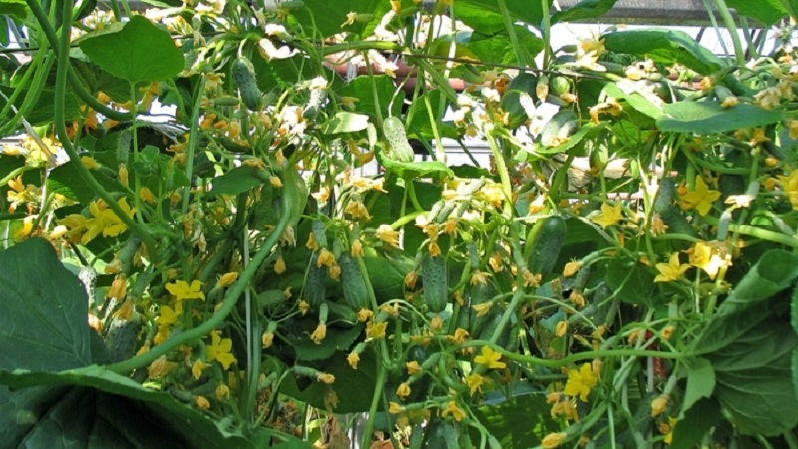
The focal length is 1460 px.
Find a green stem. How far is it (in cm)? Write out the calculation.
Location: (226, 301)
Endpoints: (115, 371), (292, 214)
Apparent span = sqrt((292 - 115)**2 + (371 - 214)**2) = 237 px
Actual span ~ 30.1 cm
Depth = focal length * actual span / apparent span = 1460 * 30.1 / 237 = 185.4 cm
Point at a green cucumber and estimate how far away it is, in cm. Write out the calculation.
Location: (545, 244)
Endpoints: (535, 273), (555, 216)
Apparent span = sqrt((555 - 535)**2 + (273 - 216)**2) = 60 px
Actual span ~ 8.6 cm
Depth = focal length * actual span / apparent span = 1460 * 8.6 / 60 = 209.3 cm
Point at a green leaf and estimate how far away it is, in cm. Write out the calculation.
Location: (713, 117)
Endpoints: (656, 121), (781, 117)
Apparent span = sqrt((781 - 656)**2 + (121 - 117)**2) = 125 px
Actual span ~ 16.1 cm
Depth = focal length * actual span / apparent span = 1460 * 16.1 / 125 = 188.0 cm
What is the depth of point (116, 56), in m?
1.891
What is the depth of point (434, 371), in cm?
199.0
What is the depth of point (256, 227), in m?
2.093
